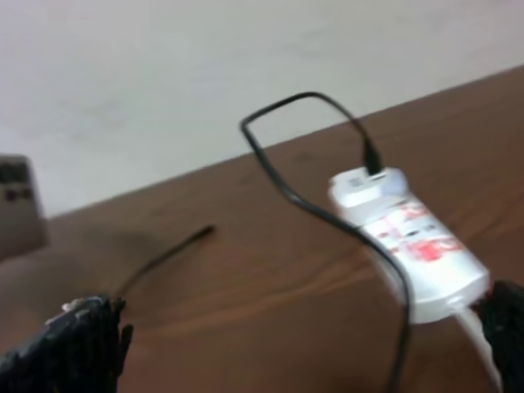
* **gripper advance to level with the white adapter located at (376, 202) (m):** 0.233
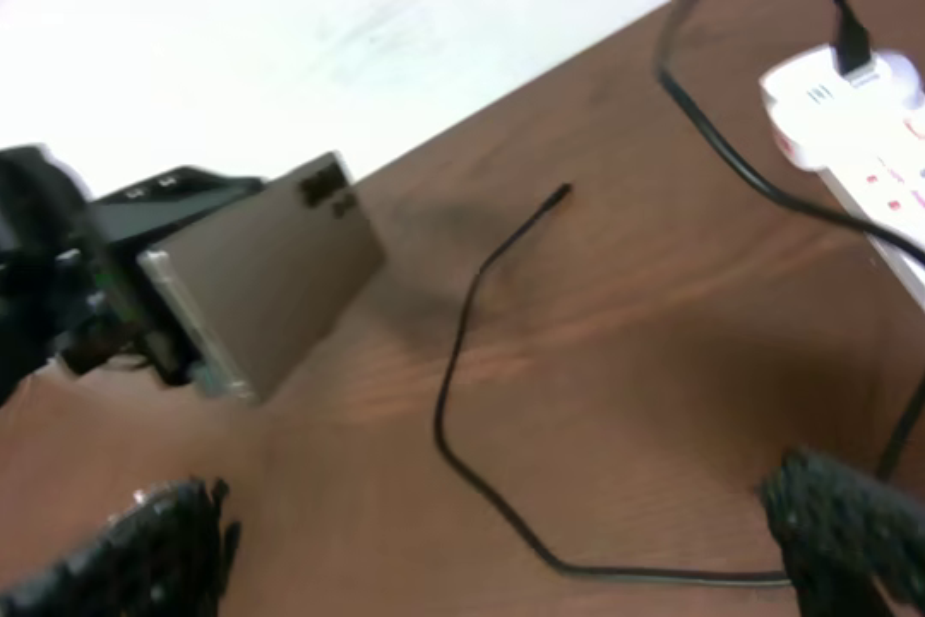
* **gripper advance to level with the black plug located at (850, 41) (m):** 0.252
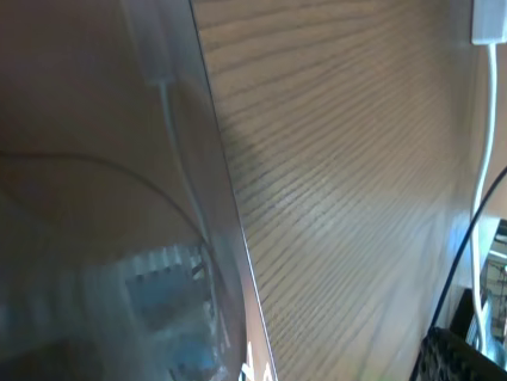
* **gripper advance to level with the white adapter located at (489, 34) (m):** 0.282
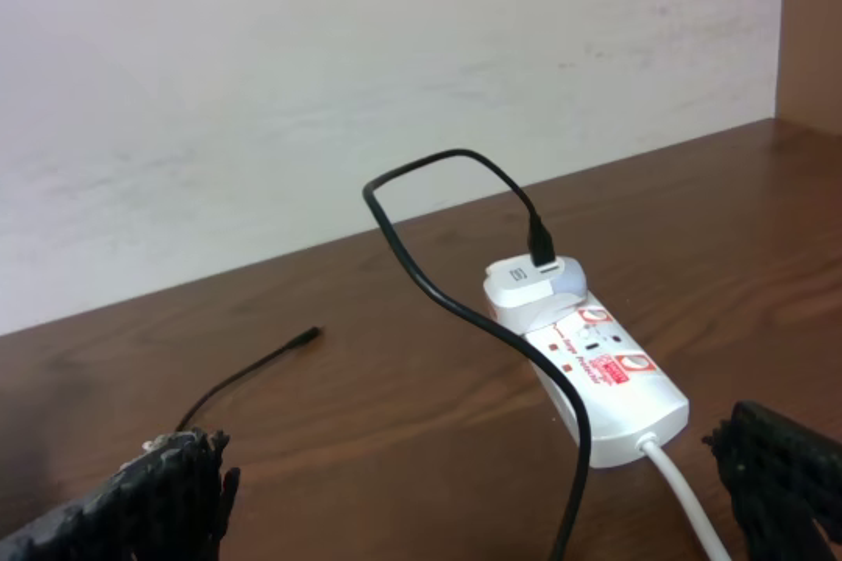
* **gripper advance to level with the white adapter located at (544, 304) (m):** 0.234
